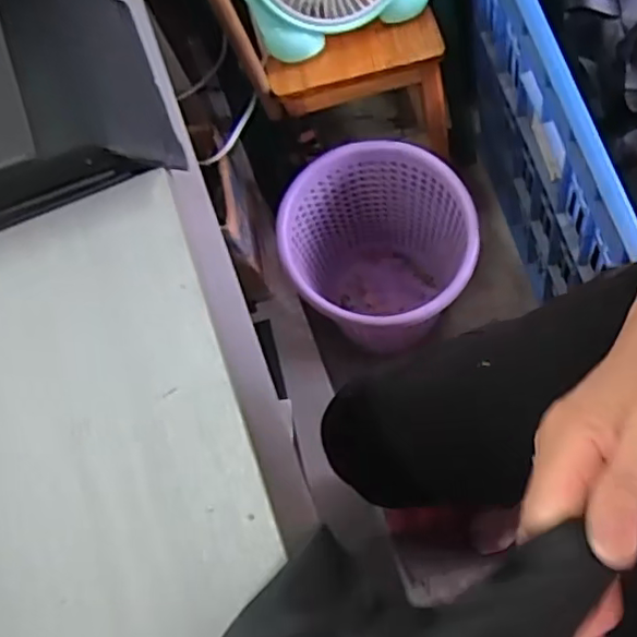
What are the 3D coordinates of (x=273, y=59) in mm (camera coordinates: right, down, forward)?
(-40, -307, 904)

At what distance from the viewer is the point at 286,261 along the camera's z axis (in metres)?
0.966

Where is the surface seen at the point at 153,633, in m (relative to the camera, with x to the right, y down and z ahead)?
(-0.083, 0.168, 0.351)

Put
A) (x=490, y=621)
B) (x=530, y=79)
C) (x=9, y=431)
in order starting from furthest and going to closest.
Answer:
1. (x=530, y=79)
2. (x=9, y=431)
3. (x=490, y=621)

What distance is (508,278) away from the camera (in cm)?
116.4

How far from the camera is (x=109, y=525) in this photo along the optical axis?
0.382m

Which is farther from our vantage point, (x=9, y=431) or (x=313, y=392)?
(x=313, y=392)

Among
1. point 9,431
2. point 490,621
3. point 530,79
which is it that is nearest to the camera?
point 490,621

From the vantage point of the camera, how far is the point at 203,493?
37.6cm

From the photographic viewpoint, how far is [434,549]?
93.5 centimetres

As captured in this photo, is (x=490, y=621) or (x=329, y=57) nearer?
(x=490, y=621)

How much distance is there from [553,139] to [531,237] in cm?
26.1

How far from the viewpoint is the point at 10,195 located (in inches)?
18.46

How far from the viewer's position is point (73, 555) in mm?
381

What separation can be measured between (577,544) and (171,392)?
0.255 meters

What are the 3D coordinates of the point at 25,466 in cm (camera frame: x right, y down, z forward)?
(-16.1, 9.0, 41.4)

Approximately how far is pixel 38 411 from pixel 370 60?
64.7cm

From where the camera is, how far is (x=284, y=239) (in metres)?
0.986

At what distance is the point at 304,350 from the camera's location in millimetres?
968

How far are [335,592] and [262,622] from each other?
2.8 centimetres

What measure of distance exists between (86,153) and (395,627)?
0.347 metres

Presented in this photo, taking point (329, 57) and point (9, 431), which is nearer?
point (9, 431)

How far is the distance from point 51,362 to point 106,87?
0.186m
